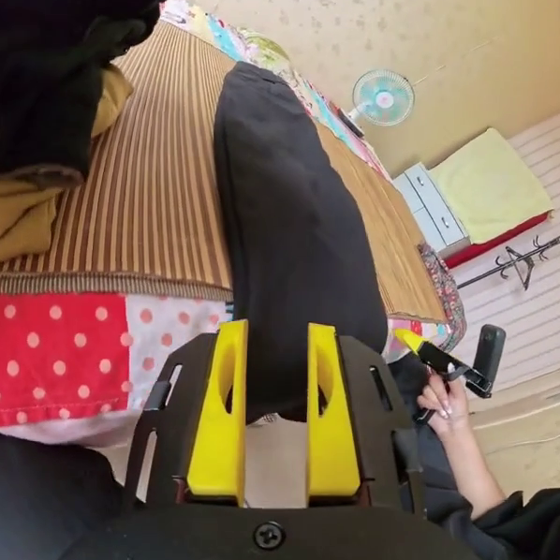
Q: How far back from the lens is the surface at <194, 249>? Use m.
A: about 0.312 m
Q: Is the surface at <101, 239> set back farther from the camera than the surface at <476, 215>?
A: no
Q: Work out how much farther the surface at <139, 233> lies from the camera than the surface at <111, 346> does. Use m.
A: about 0.060 m
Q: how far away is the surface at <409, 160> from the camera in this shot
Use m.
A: about 2.920 m
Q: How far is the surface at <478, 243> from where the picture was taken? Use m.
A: about 2.544 m
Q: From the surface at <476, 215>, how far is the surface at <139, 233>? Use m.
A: about 3.386 m
